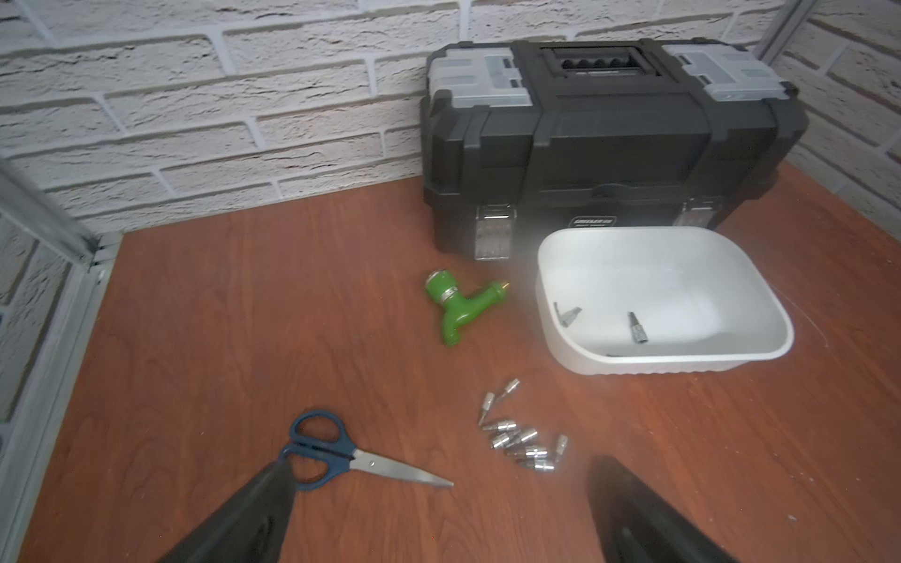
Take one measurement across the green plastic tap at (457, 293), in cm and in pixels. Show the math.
Real size ≈ 7.2 cm
Edges: (436, 271), (478, 315)
Size in pixels = √((478 − 436)² + (315 − 271)²) = 61 px
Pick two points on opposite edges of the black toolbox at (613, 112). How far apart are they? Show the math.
Real size ≈ 22.6 cm
Edges: (612, 41), (616, 225)
Size in pixels = √((616 − 612)² + (225 − 41)²) = 184 px
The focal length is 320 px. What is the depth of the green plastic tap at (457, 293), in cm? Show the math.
Depth = focal length × real size ÷ size in pixels = 320 × 7.2 ÷ 61 = 37.8 cm
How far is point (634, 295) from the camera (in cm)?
40.9
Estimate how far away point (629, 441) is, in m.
0.323
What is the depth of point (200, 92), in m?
0.400
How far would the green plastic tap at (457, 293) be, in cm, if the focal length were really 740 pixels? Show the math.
Depth = focal length × real size ÷ size in pixels = 740 × 7.2 ÷ 61 = 87.3 cm
